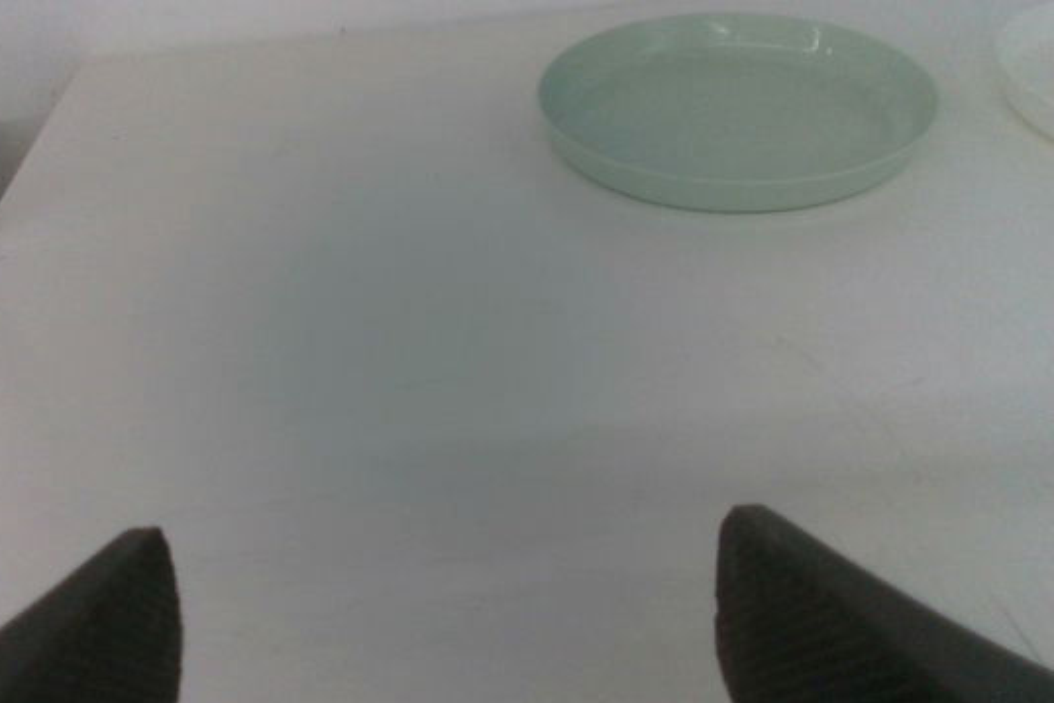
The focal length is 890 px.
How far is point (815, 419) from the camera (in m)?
0.28
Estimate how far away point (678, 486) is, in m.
0.27
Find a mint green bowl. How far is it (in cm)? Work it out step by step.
Location: (740, 112)
Opposite edges: (542, 112), (935, 112)
Size in the image = 935 − 542 = 393 px
True size ≈ 18.0 cm
Depth = focal length × true size ÷ size in the image = 890 × 18.0 ÷ 393 = 40.8 cm
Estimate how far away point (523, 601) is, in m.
0.24
